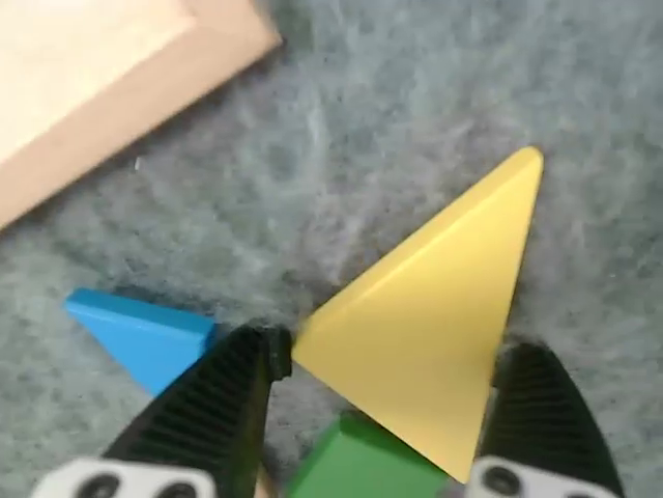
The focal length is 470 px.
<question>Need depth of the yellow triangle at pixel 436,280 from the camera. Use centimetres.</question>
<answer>Its depth is about 9.5 centimetres.</answer>
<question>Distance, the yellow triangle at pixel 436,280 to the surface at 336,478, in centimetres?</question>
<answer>Roughly 6.9 centimetres in a straight line.</answer>
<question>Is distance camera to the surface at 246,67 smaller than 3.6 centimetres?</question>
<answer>No</answer>
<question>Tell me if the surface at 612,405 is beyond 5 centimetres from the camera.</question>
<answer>Yes</answer>
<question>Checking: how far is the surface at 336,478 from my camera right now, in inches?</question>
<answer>Approximately 5.0 inches.</answer>
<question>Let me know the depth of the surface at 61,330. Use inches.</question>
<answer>It's about 4.7 inches away.</answer>
